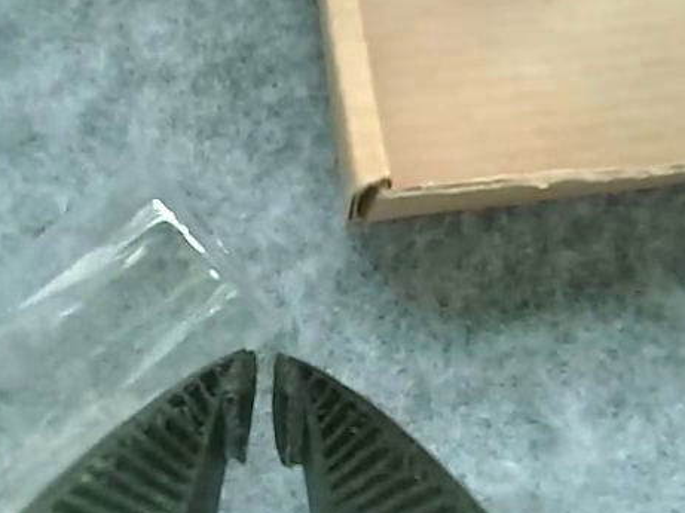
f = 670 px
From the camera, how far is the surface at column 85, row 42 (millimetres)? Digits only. 150
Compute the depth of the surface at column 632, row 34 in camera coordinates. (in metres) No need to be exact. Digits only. 0.15
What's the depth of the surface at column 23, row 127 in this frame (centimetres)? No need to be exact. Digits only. 15
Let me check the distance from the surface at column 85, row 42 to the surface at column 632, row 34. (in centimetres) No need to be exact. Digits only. 12
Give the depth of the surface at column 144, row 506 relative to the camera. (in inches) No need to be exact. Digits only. 3
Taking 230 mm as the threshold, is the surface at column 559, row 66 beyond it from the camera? No
